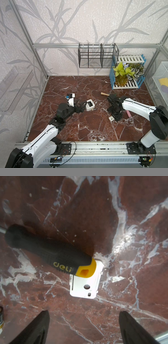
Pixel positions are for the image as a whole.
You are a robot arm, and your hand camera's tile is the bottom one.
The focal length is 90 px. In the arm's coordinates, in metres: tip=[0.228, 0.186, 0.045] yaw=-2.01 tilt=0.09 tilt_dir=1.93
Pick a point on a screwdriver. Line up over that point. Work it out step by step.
Screwdriver: at (47, 251)
Going straight down, the gripper lands at: (85, 285)
Offset right in the image ≈ -0.033 m
Offset up in the image ≈ 0.055 m
Image right, in the arm's axes = (cos(yaw), sin(yaw)) = (cos(-2.01), sin(-2.01)) = (-0.425, -0.905)
Image up, in the arm's axes = (-sin(yaw), cos(yaw)) = (0.905, -0.425)
Move = offset right × image right + offset up × image up = -0.033 × (-0.425, -0.905) + 0.055 × (0.905, -0.425) = (0.064, 0.006) m
Goal = tip + move = (0.228, 0.186) + (0.064, 0.006) = (0.292, 0.192) m
Length of the move = √(0.064² + 0.006²) = 0.064 m
Lined up before moving (within 0.02 m)? 0.064 ≥ 0.02, so no
